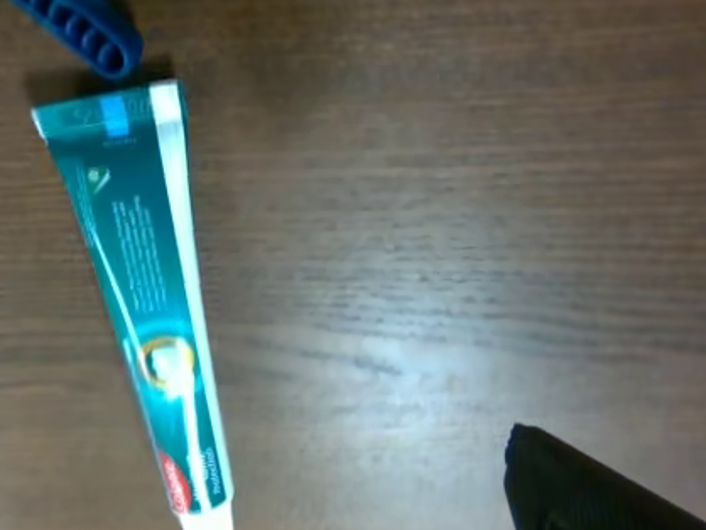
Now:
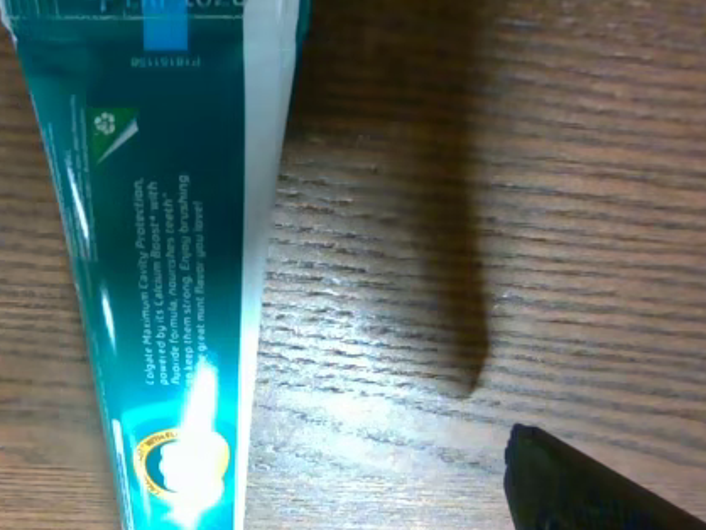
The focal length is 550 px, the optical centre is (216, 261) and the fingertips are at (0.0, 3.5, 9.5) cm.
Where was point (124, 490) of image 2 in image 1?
[137, 386]
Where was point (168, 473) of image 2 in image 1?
[157, 369]
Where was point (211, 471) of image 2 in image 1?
[185, 366]
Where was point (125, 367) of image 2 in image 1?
[124, 305]
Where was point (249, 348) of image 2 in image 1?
[193, 287]
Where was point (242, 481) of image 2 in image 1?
[209, 374]
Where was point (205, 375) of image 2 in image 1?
[169, 305]
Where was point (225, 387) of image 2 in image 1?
[182, 312]
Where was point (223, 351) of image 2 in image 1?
[177, 290]
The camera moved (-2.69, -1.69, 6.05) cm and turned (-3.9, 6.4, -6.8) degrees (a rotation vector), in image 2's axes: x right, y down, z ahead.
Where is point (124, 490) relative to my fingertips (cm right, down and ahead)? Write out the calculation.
In image 1: (137, 386)
Lens distortion: small
Corrected for the turn = (137, 386) rotated by (3.9, -6.4, 6.8) degrees = (62, 336)
Disparity in y = 336 − 490 = -154 px
Pixels from centre = 336 − 261 = 75 px
Depth = (focal length × move down − pixels from centre × move ahead) ÷ disparity = (550 × (-1.69) − 75 × 6.05) ÷ (-154) = (-929.5 − 453.75) ÷ (-154) = -1383.25 ÷ (-154) = 9.0 cm
Right of the camera = (x − centre x) × depth ÷ focal length = (124 − 216) × 9.0 ÷ 550 = -1.5 cm
Down from the camera = (y − centre y) × depth ÷ focal length = (490 − 261) × 9.0 ÷ 550 = 3.7 cm
Offset = (right, down, depth) − fingertips = (-1.5, 3.7, 9.0) − (0.0, 3.5, 9.5) = (-1.5, 0.2, -0.5) cm
Between the fingers? yes
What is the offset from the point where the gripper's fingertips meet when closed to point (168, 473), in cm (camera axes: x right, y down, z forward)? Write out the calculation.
In image 1: (157, 369)
Lens distortion: small
Corrected for the turn = (157, 369) rotated by (3.9, -6.4, 6.8) degrees = (85, 321)
Disparity in y = 321 − 473 = -152 px
Pixels from centre = 321 − 261 = 60 px
Depth = (focal length × move down − pixels from centre × move ahead) ÷ disparity = (550 × (-1.69) − 60 × 6.05) ÷ (-152) = (-929.5 − 363) ÷ (-152) = -1292.5 ÷ (-152) = 8.5 cm
Right of the camera = (x − centre x) × depth ÷ focal length = (168 − 216) × 8.5 ÷ 550 = -0.7 cm
Down from the camera = (y − centre y) × depth ÷ focal length = (473 − 261) × 8.5 ÷ 550 = 3.3 cm
Offset = (right, down, depth) − fingertips = (-0.7, 3.3, 8.5) − (0.0, 3.5, 9.5) = (-0.7, -0.2, -1.0) cm
Between the fingers? yes
